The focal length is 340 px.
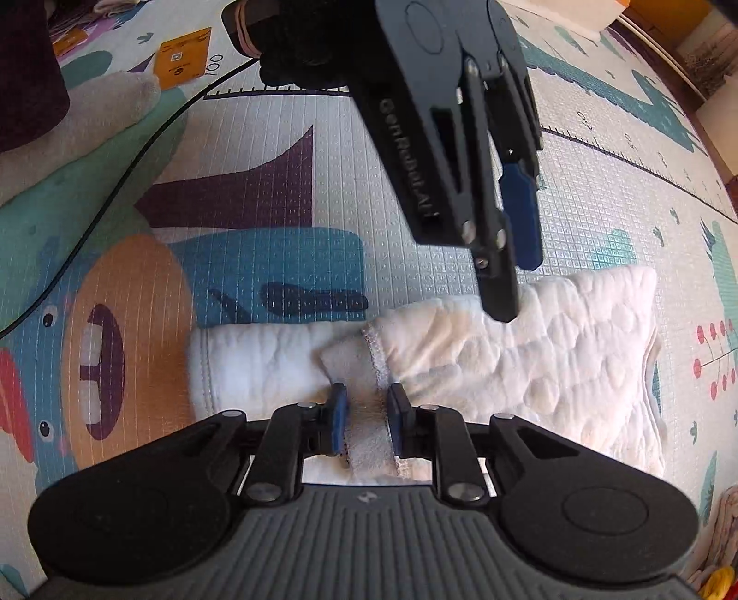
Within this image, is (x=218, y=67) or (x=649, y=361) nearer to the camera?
(x=649, y=361)

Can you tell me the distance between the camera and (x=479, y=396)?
149 mm

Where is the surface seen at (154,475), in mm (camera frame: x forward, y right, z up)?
(53, -42, -33)

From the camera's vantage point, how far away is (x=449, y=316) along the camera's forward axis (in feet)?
0.494

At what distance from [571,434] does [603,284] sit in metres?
0.088

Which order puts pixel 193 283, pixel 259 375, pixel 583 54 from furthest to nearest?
pixel 583 54 → pixel 193 283 → pixel 259 375

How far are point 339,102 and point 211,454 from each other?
0.862 feet

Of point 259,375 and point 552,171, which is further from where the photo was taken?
point 552,171

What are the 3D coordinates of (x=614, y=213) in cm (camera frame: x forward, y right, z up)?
(26.7, 25.0, 9.8)

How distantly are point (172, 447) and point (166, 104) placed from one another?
0.280 metres

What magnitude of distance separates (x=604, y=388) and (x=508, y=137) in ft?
0.472

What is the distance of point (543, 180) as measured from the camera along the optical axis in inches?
10.02

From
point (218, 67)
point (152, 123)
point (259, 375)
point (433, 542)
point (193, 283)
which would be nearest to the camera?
point (433, 542)

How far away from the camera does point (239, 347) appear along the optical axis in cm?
14.0

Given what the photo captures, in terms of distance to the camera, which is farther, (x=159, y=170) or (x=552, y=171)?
(x=552, y=171)

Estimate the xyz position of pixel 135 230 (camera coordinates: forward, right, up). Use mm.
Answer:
(185, -150, 53)

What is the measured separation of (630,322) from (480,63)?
0.177 meters

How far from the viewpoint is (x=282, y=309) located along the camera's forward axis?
0.621ft

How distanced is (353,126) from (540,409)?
22.6 centimetres

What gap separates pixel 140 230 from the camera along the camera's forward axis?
0.609 ft

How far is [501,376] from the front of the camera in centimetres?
15.1

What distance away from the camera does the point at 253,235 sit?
197 millimetres

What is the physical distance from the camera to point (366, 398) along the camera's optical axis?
14.6 centimetres
